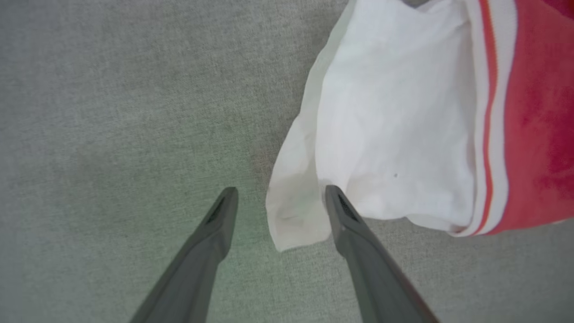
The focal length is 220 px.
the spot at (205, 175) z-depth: 125 mm
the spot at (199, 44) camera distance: 121 mm
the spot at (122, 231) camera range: 127 mm
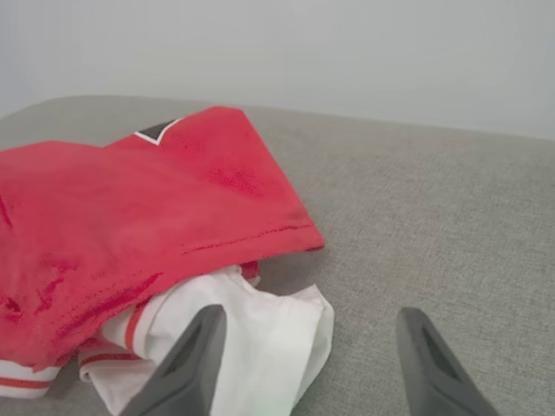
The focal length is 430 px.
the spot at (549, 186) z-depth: 273 mm
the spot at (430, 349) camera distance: 89 mm
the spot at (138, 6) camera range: 619 mm
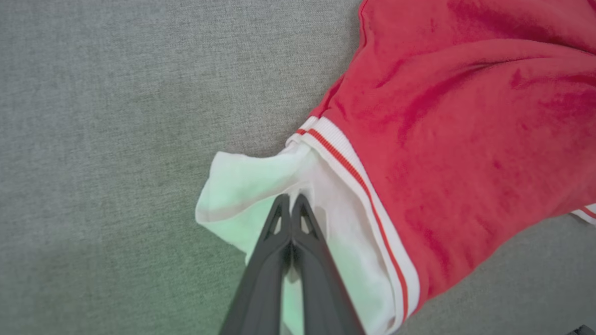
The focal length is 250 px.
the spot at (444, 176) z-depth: 145 mm
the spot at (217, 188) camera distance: 113 mm
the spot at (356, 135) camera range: 134 mm
